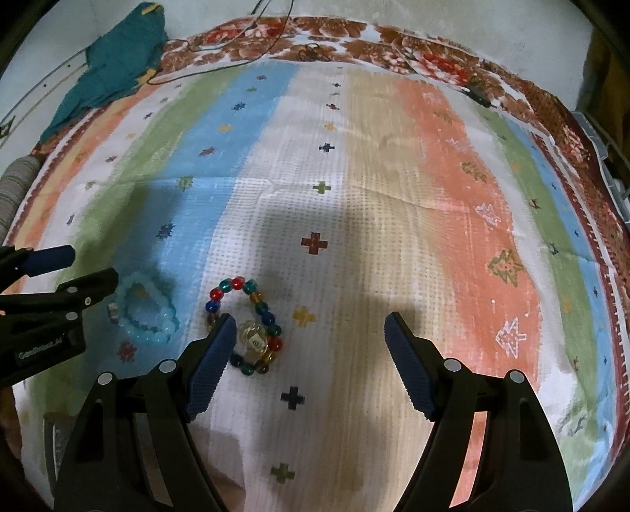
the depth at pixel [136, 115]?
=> 313 mm
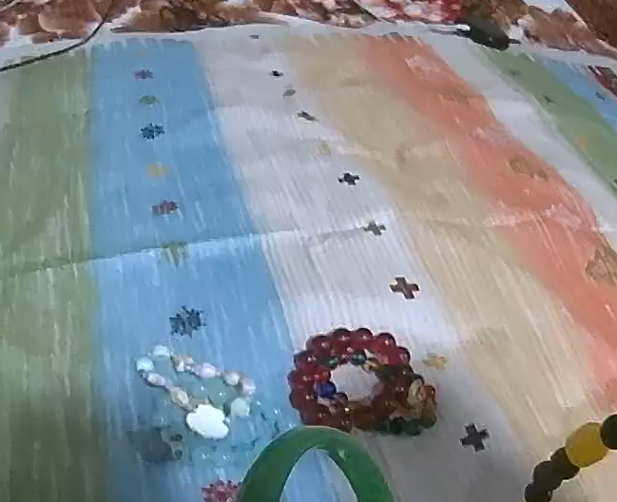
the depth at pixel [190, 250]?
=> 391 mm
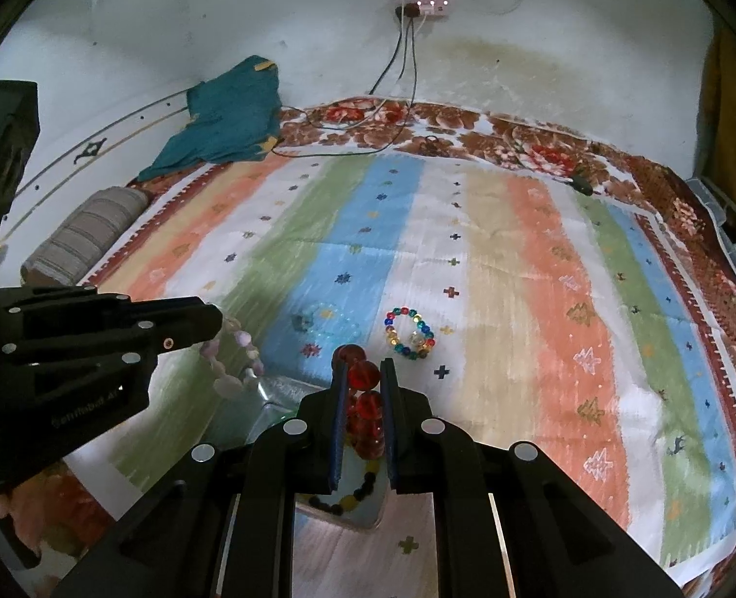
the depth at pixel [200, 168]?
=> 733 mm
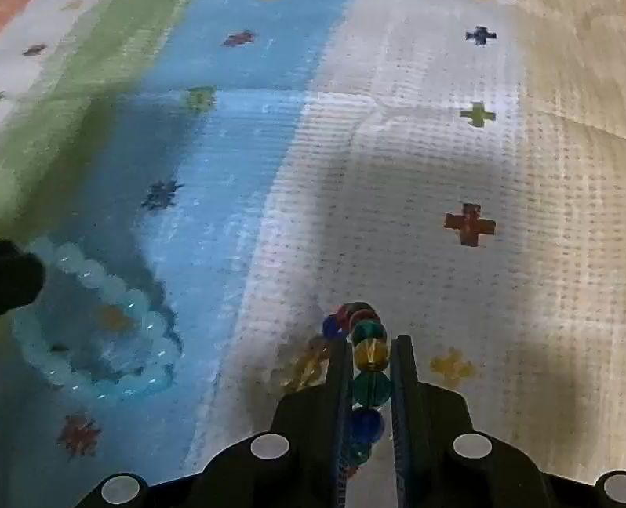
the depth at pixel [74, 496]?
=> 163 mm
